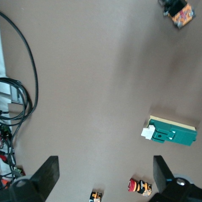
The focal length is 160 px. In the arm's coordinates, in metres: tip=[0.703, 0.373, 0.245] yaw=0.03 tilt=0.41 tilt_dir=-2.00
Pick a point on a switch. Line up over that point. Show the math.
Switch: pixel (169, 133)
Going straight down, the gripper lands at: (130, 78)
Error right in the picture ≈ 0.104 m
Error up in the picture ≈ -0.128 m
Picture right, in the arm's axes = (cos(yaw), sin(yaw)) = (cos(0.03), sin(0.03)) = (1.000, 0.030)
Picture up, in the arm's axes = (-sin(yaw), cos(yaw)) = (-0.030, 1.000)
Move = error right × picture right + error up × picture up = 0.104 × (1.000, 0.030) + (-0.128) × (-0.030, 1.000) = (0.108, -0.125) m
Goal = tip + move = (0.703, 0.373) + (0.108, -0.125) = (0.811, 0.248) m
Distance to move = √(0.108² + (-0.125)²) = 0.165 m
Already lined up (within 0.02 m)? 0.165 ≥ 0.02, so no
